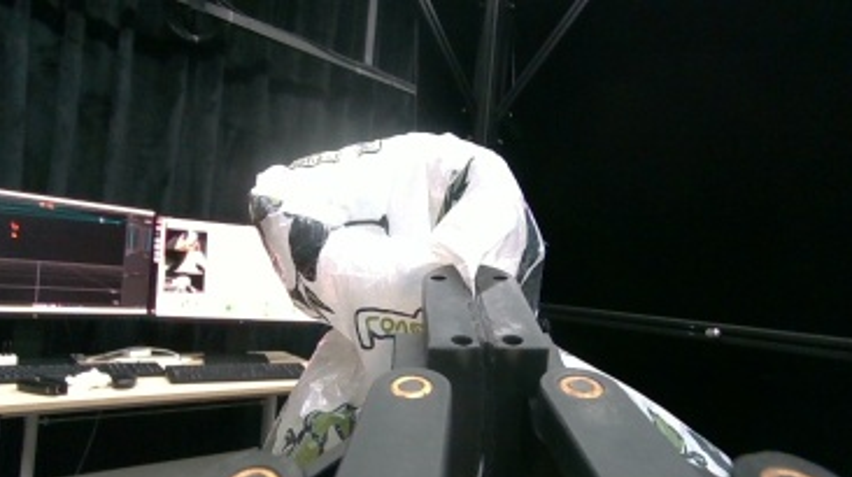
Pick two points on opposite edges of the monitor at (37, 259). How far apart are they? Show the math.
Physical size ≈ 33.4 cm
Endpoints: (37, 196), (37, 312)
Size in the image = 312 − 196 = 116 px
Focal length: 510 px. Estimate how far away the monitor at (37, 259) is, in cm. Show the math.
Distance = focal length × physical size / size in the image = 510 × 33.4 / 116 = 146.8 cm
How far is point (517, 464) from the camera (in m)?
0.08
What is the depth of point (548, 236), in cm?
145.0
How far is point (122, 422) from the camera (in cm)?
174.7
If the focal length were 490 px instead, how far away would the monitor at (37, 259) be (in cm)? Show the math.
Distance = focal length × physical size / size in the image = 490 × 33.4 / 116 = 141.1 cm
